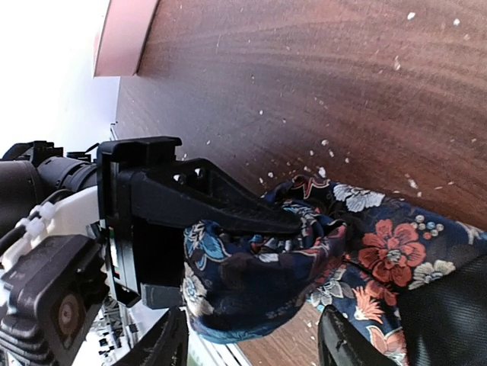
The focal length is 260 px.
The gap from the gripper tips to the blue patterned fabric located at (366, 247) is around 5.9 cm.
